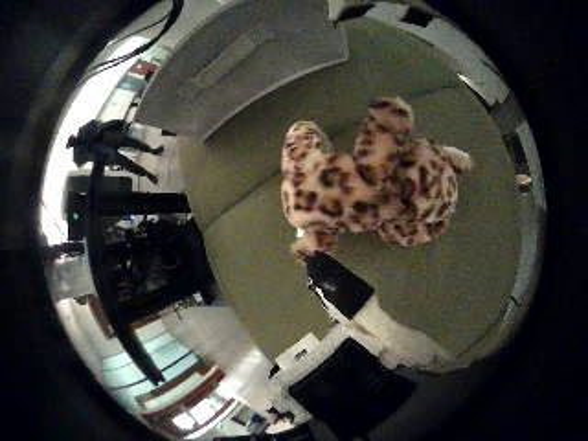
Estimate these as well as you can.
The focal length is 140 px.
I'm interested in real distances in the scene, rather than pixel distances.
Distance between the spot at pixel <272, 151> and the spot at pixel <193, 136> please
196 mm.

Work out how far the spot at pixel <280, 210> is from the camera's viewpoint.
201 mm.

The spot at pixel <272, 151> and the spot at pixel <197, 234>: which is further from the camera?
The spot at pixel <197, 234>.

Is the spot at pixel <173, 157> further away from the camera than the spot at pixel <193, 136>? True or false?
True.

